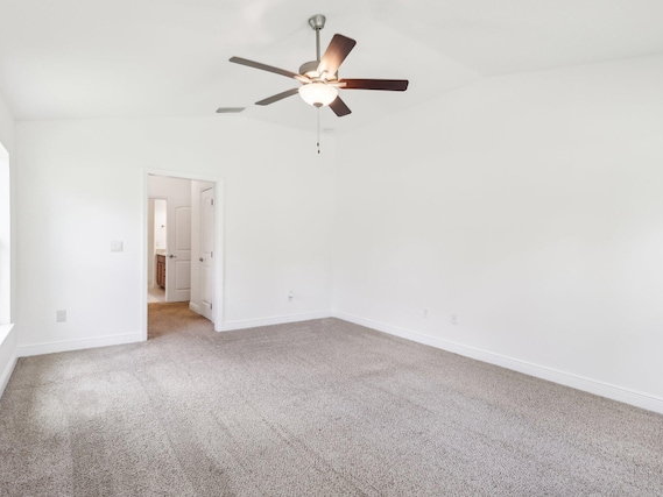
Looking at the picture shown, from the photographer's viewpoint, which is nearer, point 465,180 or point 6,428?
point 6,428

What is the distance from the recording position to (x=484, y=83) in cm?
398

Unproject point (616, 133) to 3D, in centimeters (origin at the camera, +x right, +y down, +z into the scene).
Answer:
(233, -94, 312)

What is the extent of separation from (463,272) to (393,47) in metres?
2.40

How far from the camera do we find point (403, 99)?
4.51 metres

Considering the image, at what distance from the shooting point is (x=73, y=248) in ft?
13.7

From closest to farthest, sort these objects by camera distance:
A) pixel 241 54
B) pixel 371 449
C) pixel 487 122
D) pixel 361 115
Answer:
pixel 371 449
pixel 241 54
pixel 487 122
pixel 361 115

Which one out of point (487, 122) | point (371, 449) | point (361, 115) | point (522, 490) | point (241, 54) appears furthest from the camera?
point (361, 115)

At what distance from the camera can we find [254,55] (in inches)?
125

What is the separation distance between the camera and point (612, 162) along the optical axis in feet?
10.3

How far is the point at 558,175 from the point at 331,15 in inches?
94.5

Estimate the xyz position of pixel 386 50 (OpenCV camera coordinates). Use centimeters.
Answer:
(47, -170, 329)

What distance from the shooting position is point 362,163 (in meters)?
5.53

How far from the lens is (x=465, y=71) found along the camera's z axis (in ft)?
12.3

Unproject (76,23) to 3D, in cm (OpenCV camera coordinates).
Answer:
(-146, -128, 219)

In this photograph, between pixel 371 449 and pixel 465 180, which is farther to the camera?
pixel 465 180

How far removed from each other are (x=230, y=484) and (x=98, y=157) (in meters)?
3.82

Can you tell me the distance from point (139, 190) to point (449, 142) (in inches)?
144

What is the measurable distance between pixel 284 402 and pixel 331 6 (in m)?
2.90

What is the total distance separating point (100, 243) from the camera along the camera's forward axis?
4.34 m

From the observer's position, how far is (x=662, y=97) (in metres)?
2.90

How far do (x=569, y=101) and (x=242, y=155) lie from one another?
12.5 ft

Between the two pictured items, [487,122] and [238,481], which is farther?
[487,122]
